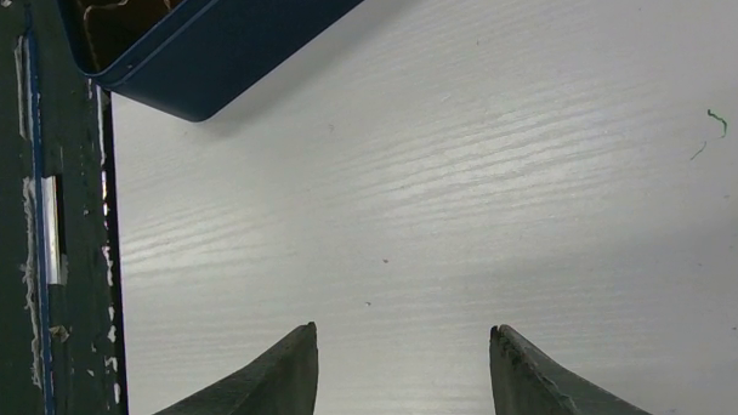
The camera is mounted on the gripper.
Sorting the image centre and the brown insert at (121, 7) by x ascending, which comes first, the centre or the object?
the object

Does the brown insert at (121, 7) appear somewhere other than left of the photo's centre?
no

Which half of a non-mirrored copy of this photo contains the part of the dark blue gridded box at (186, 55), left or right?
left

Seen through the front of a slide of this image, which side holds the dark blue gridded box at (186, 55), left or right?
left

